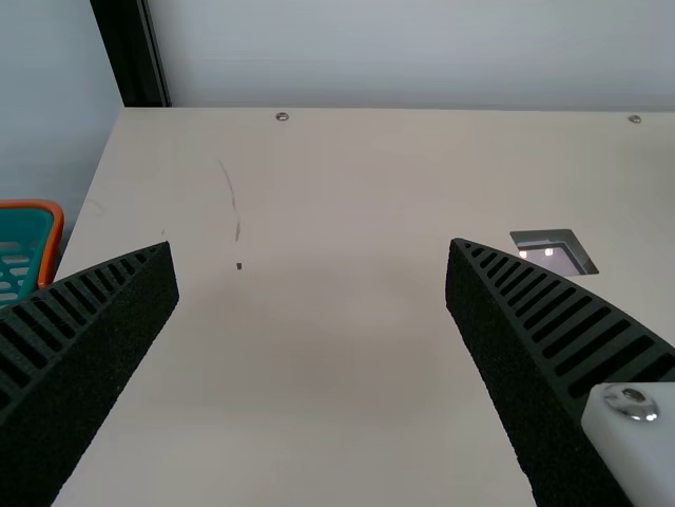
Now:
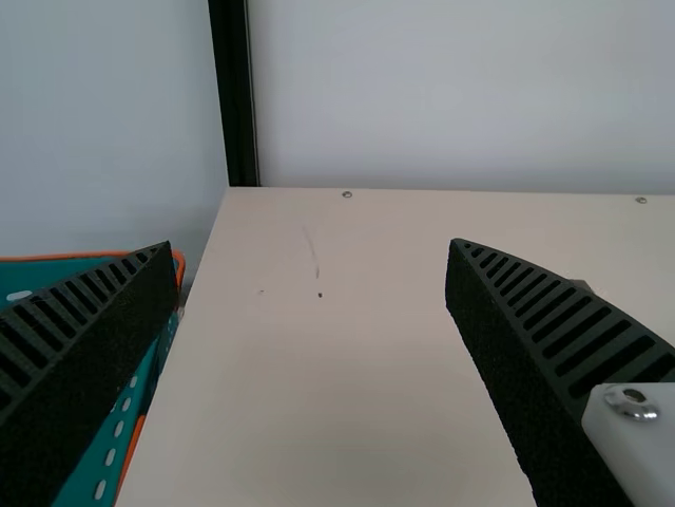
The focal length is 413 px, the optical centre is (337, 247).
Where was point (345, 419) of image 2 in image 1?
[271, 453]
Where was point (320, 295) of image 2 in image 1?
[238, 263]
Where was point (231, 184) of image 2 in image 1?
[125, 103]
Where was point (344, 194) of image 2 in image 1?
[278, 117]
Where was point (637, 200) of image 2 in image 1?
[631, 119]
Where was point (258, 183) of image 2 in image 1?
[165, 100]
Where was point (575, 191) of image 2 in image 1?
[557, 107]
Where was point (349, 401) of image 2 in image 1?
[277, 424]
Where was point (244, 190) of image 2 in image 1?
[142, 113]
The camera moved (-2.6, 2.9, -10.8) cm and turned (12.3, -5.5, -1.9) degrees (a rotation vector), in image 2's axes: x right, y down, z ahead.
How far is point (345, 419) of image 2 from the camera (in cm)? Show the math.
In image 1: (271, 453)
Lens distortion: small
Without the rotation = (271, 453) rotated by (-12.3, 5.5, 1.9) degrees = (295, 573)
Parallax in y = 573 - 419 = 154 px
Pixels from centre = 573 - 247 = 326 px
Depth = (focal length * move down - pixels from centre * move ahead) / parallax = (413 * 2.9 - 326 * (-10.8)) / 154 = (1197.7 - (-3520.8)) / 154 = 4718.5 / 154 = 30.6 cm
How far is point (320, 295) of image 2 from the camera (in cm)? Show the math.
In image 1: (238, 263)
Lens distortion: small
Without the rotation = (238, 263) rotated by (-12.3, 5.5, 1.9) degrees = (275, 350)
Parallax in y = 350 - 295 = 55 px
Pixels from centre = 350 - 247 = 103 px
Depth = (focal length * move down - pixels from centre * move ahead) / parallax = (413 * 2.9 - 103 * (-10.8)) / 55 = (1197.7 - (-1112.4)) / 55 = 2310.1 / 55 = 42.0 cm
